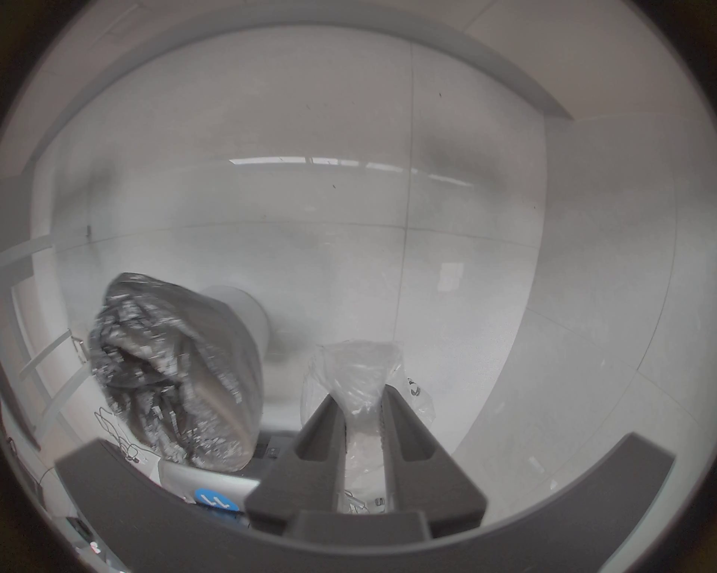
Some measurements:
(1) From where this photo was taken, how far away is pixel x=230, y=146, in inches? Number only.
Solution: 10.1
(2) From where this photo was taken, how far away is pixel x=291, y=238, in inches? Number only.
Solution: 13.1
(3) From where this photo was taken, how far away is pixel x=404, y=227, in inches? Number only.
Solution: 14.4
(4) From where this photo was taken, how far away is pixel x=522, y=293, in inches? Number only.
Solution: 19.5
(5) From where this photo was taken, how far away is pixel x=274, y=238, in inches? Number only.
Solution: 12.8
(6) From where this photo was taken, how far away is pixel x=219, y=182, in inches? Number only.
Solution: 10.7
